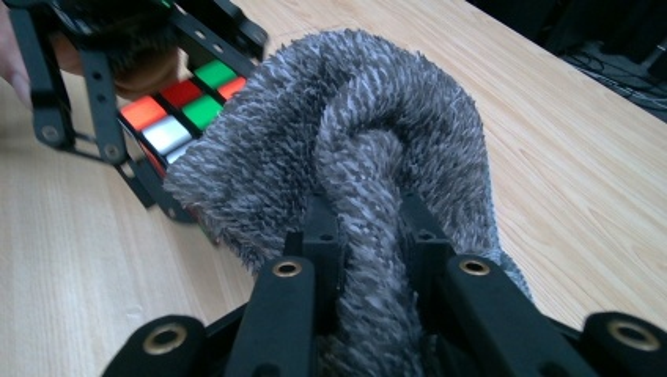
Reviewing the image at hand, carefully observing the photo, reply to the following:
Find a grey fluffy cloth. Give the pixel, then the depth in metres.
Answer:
(354, 132), 0.089 metres

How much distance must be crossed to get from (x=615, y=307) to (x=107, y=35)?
0.337 metres

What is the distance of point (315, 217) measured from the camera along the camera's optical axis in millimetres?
83

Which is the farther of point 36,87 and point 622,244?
point 622,244

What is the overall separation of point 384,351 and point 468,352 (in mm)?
17

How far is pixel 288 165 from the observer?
98mm

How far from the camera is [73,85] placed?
32.1cm

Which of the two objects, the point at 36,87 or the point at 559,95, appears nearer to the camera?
the point at 36,87

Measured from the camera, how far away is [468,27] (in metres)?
0.459

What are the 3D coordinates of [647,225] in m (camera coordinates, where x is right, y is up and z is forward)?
(0.257, -0.031, 0.278)

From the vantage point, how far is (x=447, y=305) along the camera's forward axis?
0.068 metres

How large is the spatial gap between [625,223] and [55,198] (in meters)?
0.442

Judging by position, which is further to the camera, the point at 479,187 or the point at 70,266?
the point at 70,266

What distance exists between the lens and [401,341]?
70 mm

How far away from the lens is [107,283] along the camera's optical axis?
21.3 centimetres

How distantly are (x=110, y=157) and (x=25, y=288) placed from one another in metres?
0.132

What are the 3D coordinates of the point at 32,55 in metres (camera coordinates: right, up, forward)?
(-0.119, 0.053, 0.135)

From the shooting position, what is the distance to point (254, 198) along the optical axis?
0.096 meters

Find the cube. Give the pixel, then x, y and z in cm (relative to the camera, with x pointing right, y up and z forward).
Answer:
(184, 106), at (-6.5, 3.6, 14.9)
